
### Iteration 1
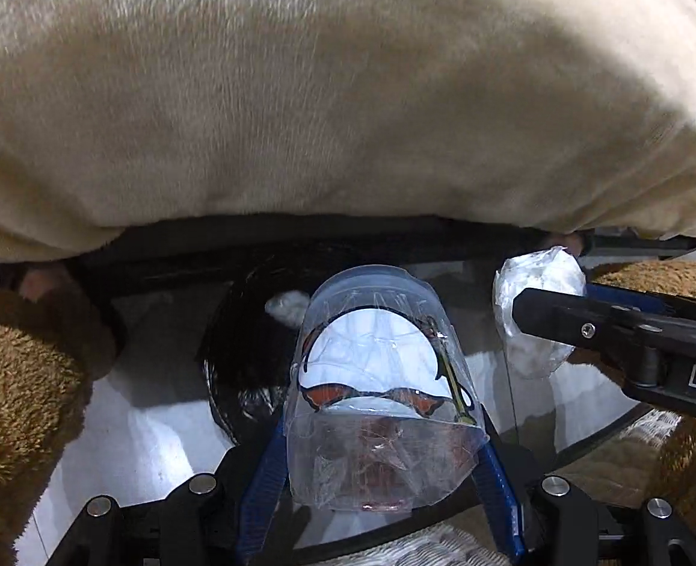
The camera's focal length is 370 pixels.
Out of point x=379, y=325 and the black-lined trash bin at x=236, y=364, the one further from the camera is the black-lined trash bin at x=236, y=364.

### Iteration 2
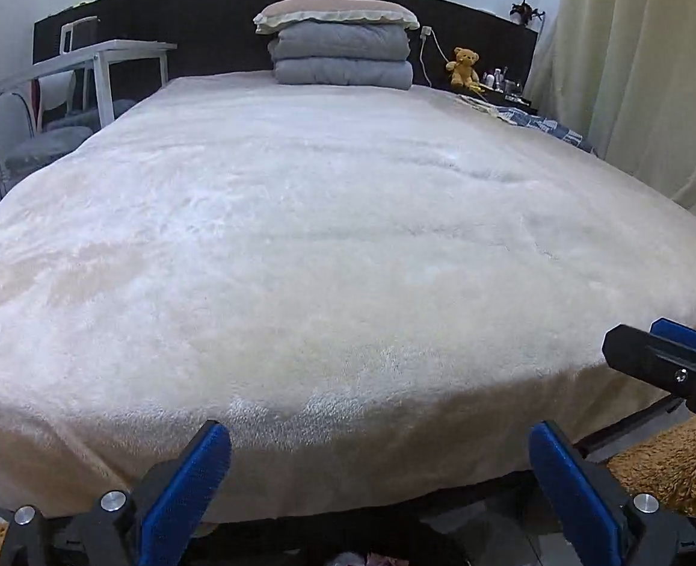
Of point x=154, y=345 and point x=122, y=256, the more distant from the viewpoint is point x=122, y=256.
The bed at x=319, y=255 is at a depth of 0.262 m.
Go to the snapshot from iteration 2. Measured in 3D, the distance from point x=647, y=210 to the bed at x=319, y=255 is 0.667 m.
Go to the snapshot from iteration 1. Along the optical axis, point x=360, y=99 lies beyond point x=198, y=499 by 0.047 m.
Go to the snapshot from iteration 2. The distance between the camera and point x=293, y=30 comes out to 1.271 m.
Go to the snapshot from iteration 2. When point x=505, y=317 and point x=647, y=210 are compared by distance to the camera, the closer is point x=505, y=317.
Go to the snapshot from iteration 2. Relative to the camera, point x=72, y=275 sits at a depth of 0.212 m.
